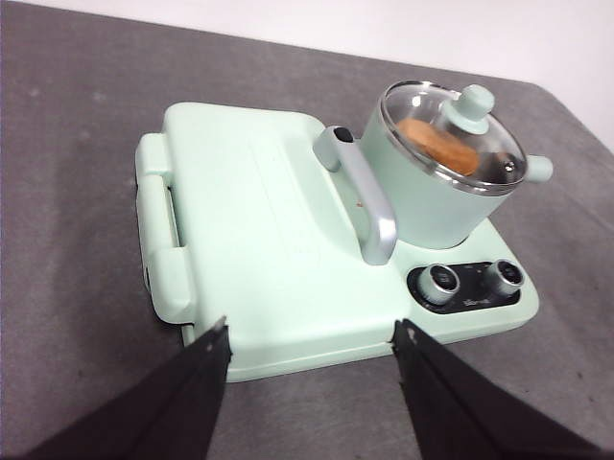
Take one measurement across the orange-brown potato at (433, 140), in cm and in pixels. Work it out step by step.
Real size ≈ 8.4 cm
Edges: (402, 121), (476, 168)
Size in the image = √((476 - 402)² + (168 - 121)²) = 88 px
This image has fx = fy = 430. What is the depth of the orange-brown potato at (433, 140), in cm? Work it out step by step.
Depth = focal length × real size / size in the image = 430 × 8.4 / 88 = 41.0 cm
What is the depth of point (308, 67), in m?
0.719
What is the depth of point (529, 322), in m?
0.499
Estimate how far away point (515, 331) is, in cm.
48.4
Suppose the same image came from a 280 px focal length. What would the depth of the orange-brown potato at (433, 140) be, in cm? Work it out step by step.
Depth = focal length × real size / size in the image = 280 × 8.4 / 88 = 26.7 cm
